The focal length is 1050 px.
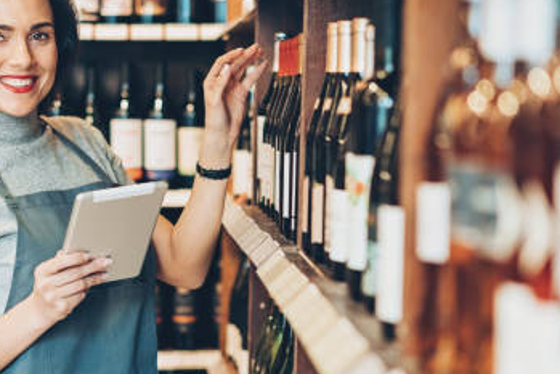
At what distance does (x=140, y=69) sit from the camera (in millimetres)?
3361

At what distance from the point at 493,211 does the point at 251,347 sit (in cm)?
156

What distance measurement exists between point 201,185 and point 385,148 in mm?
888

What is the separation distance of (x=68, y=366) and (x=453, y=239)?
3.71 feet

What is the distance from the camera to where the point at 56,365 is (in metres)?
1.83

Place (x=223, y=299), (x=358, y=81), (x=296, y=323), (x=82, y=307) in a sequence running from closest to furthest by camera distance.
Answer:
(x=296, y=323)
(x=358, y=81)
(x=82, y=307)
(x=223, y=299)

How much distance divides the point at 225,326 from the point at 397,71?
1.62 metres

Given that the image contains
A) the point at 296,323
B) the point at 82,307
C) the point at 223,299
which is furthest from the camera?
the point at 223,299

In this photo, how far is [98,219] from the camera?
5.35 feet

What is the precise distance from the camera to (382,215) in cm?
102

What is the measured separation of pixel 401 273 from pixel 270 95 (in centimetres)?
135

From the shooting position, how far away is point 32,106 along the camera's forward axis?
1.91m

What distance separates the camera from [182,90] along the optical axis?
3402 millimetres

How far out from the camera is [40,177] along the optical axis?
193cm

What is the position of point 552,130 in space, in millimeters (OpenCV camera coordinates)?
(197, -41, 773)

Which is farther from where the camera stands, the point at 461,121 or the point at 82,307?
the point at 82,307

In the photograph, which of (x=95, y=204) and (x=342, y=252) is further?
(x=95, y=204)

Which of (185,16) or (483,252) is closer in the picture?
(483,252)

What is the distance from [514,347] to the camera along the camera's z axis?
73cm

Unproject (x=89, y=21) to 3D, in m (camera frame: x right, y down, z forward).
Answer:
(-0.56, -0.49, 3.06)

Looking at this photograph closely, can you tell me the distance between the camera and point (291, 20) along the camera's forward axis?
226 cm

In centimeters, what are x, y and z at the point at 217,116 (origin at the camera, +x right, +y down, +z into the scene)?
(-12, -14, 201)

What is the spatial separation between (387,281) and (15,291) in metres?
1.00
